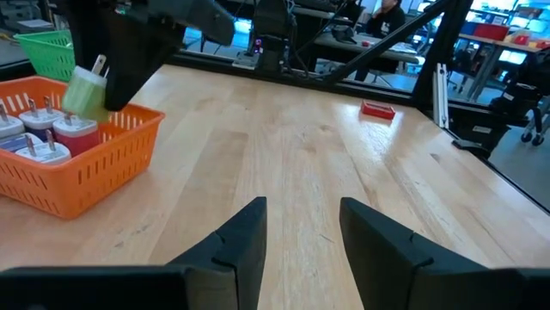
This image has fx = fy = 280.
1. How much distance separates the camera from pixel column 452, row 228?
Around 27.5 cm.
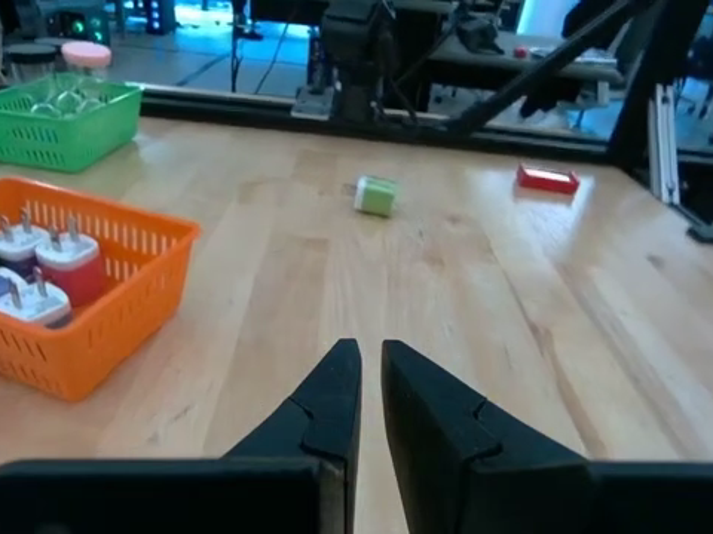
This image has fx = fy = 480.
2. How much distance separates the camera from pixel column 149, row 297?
Around 24.5 cm.
